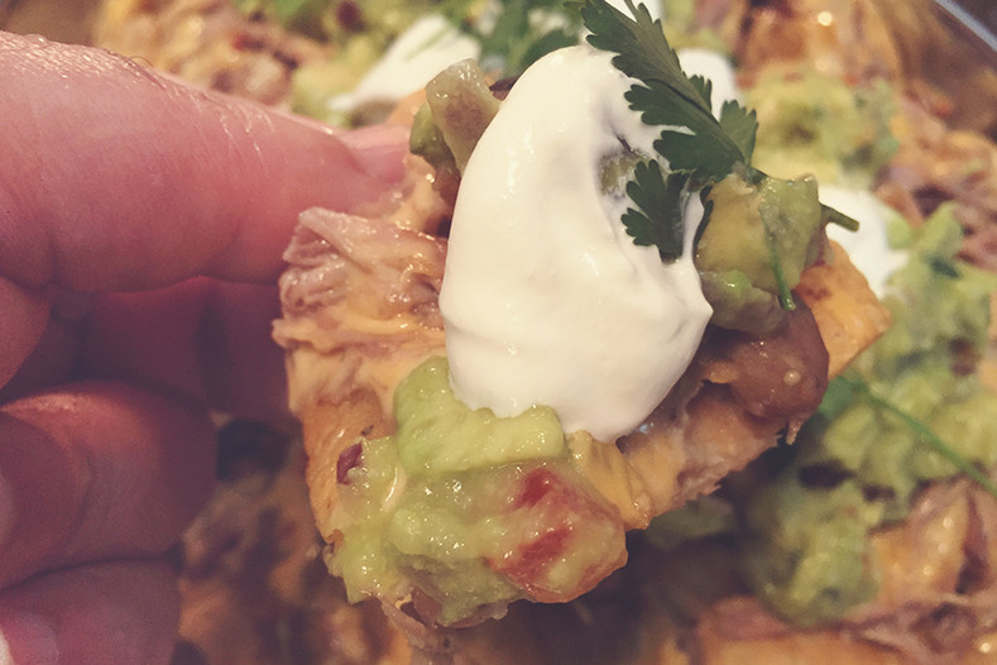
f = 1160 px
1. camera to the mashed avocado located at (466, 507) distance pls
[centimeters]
About 10.5 centimeters.
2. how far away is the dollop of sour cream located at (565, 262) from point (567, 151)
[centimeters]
About 1.0 centimeters.
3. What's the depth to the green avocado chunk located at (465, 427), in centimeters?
About 10.6 centimeters.
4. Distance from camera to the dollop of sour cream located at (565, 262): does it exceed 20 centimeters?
No.
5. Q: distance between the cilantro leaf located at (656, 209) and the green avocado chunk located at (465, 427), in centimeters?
About 2.6 centimeters.
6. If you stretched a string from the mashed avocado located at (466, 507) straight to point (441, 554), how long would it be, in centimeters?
About 0.5 centimeters.
